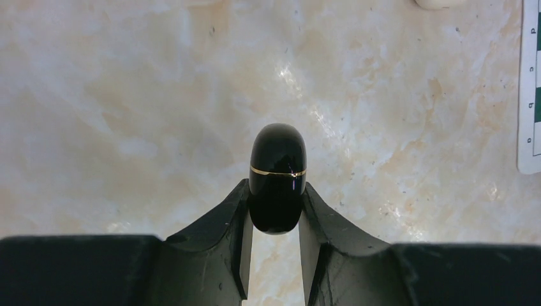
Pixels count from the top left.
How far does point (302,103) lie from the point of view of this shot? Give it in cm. About 22.0cm.
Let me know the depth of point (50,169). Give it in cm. Around 17.8cm.
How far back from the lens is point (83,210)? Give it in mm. Maybe 187mm.
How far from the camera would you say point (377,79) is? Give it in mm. Its depth is about 235mm.
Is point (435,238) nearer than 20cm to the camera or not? No.
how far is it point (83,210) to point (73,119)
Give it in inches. It comes to 2.4in.
